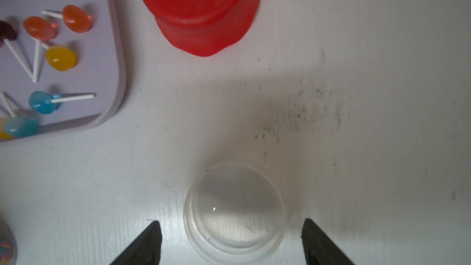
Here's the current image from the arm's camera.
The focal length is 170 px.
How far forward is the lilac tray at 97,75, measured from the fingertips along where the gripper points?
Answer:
Around 0.067 m to go.
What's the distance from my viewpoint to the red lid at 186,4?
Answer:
That's 0.091 m.
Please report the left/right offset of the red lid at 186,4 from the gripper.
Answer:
That's 0.023 m left.
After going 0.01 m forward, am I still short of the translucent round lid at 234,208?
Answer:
yes
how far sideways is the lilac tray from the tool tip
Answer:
Probably 0.097 m left.
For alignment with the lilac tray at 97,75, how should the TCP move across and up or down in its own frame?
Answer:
You'd move 0.097 m left and 0.066 m up.
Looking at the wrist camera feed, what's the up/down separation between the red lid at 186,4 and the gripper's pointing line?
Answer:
About 0.103 m up.
